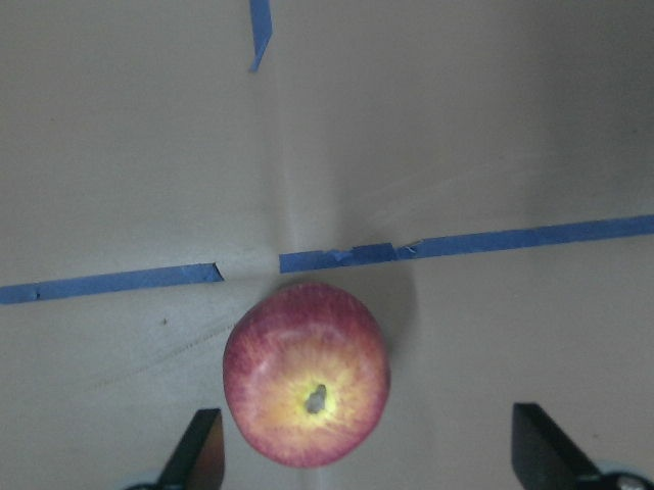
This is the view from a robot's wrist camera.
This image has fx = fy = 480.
Question: How far would I have to move to get from the point at (133, 361) to the point at (216, 131) in a straight line? (Unit: mm) Leave out the unit.
Answer: 131

Question: Is the point at (133, 361) less than 100 mm away from where the picture was taken? True or false?
Answer: False.

Question: Is the point at (5, 472) more distant from the camera than 100 mm? True or false?
Answer: True.

